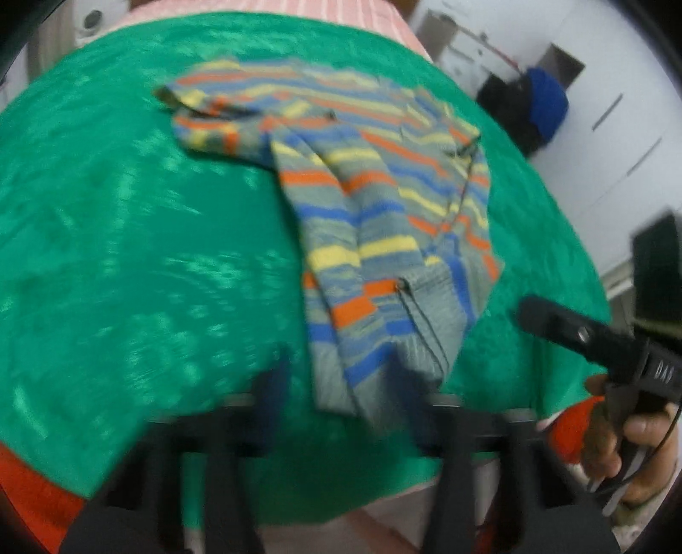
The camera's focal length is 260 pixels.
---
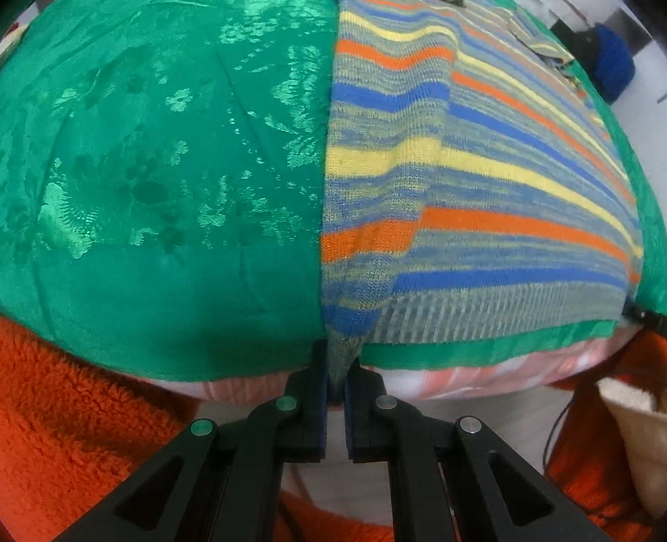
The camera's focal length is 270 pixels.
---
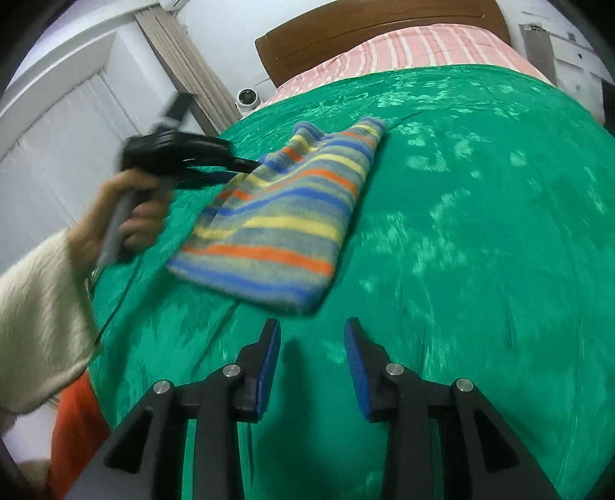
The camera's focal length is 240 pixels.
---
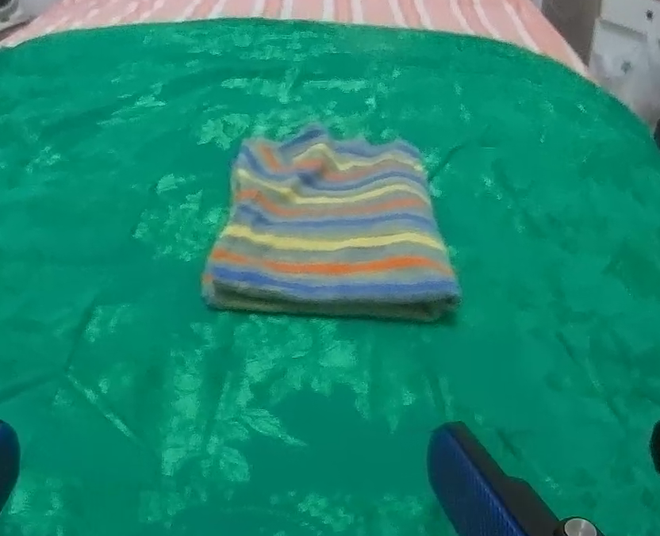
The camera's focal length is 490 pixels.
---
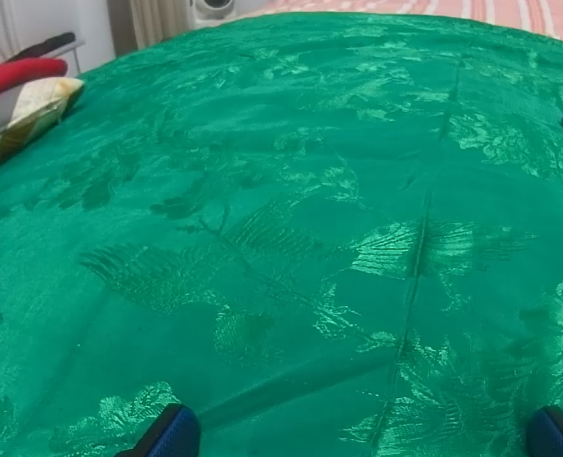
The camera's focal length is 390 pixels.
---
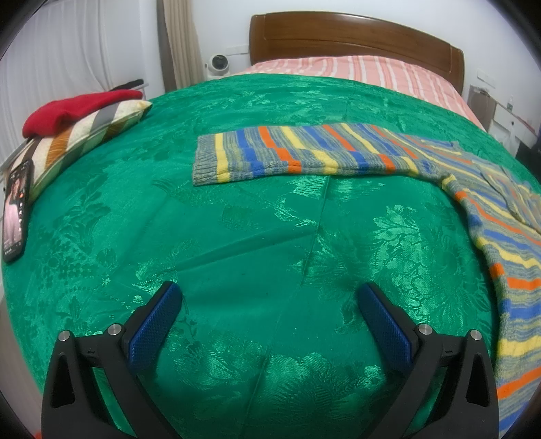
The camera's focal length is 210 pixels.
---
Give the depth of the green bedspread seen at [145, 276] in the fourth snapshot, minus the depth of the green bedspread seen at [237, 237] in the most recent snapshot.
242 millimetres
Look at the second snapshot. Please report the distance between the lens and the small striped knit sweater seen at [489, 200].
About 100 millimetres
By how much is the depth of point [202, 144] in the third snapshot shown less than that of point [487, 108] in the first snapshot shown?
1173 millimetres
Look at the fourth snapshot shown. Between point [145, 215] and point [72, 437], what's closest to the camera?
Point [72, 437]
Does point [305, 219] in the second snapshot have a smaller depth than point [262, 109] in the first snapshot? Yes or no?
Yes
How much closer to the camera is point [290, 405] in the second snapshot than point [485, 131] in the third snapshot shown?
122 millimetres
